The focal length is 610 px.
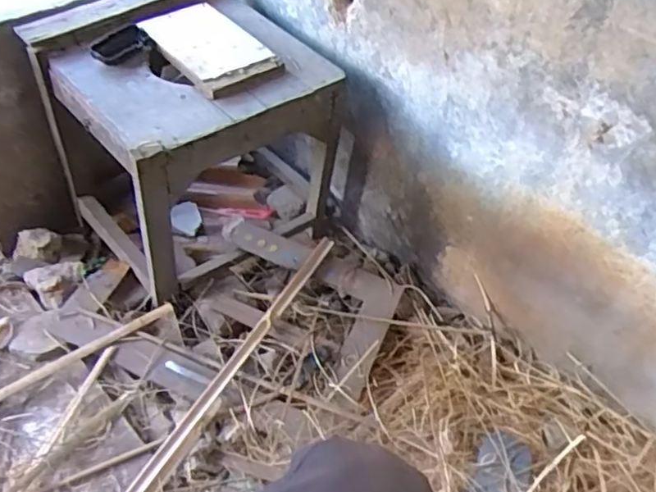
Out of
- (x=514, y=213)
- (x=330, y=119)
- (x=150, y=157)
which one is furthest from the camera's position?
(x=330, y=119)

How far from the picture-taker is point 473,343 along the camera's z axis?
1213 mm

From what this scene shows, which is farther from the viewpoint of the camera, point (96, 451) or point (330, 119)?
point (330, 119)

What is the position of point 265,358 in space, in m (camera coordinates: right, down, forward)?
(-0.120, 0.216, 1.175)

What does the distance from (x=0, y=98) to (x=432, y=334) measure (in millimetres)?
953

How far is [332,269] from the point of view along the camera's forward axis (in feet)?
4.186

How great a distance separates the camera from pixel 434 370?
118.6 cm

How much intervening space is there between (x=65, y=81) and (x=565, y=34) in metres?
0.808

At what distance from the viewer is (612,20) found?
2.610 ft

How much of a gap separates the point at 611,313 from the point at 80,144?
1039mm

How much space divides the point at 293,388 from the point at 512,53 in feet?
2.230

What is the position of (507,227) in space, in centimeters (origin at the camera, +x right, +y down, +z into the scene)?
(31.9, -3.3, 110.2)

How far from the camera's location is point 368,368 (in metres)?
1.185

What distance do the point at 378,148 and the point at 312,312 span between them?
363 millimetres

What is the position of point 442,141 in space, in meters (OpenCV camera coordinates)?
(0.206, -0.189, 1.111)

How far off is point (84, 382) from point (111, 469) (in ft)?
0.610

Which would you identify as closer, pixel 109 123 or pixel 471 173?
pixel 109 123

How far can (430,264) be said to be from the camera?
130.5 centimetres

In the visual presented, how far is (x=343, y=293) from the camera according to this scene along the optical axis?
4.184 ft

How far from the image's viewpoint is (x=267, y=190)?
1496mm

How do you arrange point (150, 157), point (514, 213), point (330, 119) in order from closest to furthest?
point (150, 157) → point (514, 213) → point (330, 119)

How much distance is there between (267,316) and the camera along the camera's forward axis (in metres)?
1.204

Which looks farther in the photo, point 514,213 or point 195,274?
point 195,274
